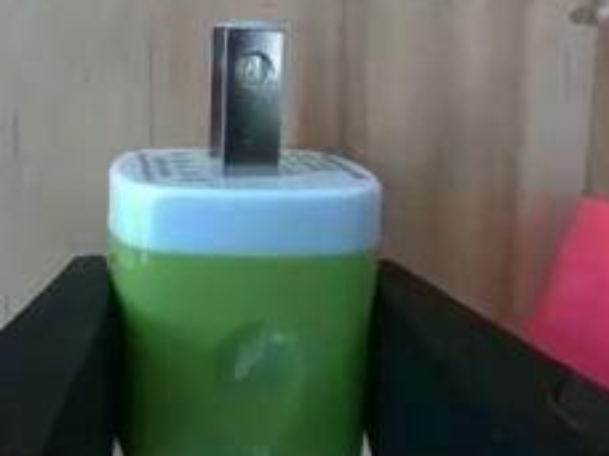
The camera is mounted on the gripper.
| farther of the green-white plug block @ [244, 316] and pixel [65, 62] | pixel [65, 62] |
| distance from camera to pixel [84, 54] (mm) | 107 |
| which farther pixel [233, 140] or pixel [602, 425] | pixel [233, 140] |
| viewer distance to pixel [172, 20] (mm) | 108 |
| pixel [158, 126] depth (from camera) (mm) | 111 |
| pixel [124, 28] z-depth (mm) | 107 |
